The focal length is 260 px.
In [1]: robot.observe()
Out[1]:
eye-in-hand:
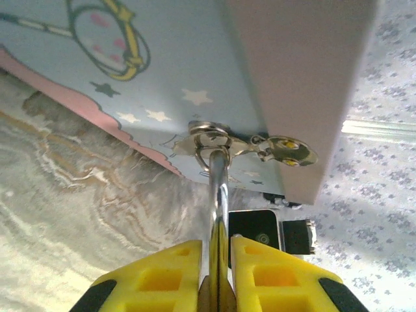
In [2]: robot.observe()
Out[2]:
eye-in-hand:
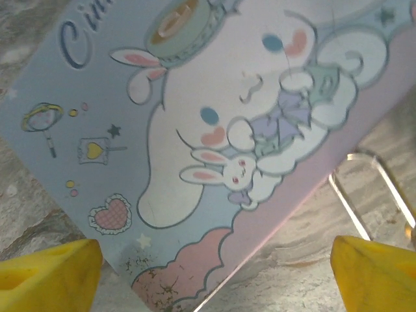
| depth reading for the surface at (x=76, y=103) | 4 inches |
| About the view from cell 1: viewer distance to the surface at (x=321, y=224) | 25 inches |
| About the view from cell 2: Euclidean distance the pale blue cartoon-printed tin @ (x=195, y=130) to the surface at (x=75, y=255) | 2 inches |
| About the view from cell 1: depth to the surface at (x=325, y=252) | 24 inches |
